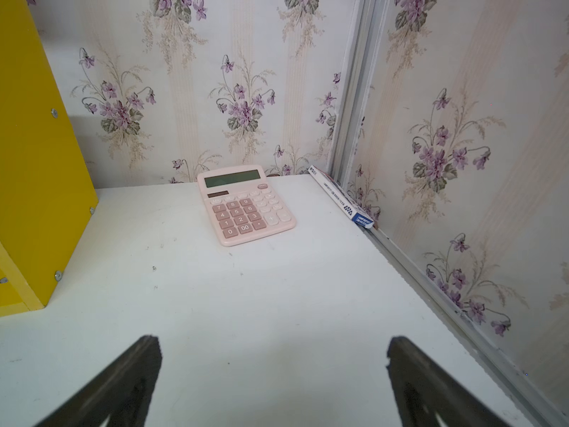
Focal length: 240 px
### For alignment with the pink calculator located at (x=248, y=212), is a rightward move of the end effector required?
no

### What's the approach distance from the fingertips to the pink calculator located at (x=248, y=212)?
~25.9 centimetres

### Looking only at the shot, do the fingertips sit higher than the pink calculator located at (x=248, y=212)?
no

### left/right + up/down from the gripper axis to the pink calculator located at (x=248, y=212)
left: 3.2 centimetres, then down: 7.3 centimetres

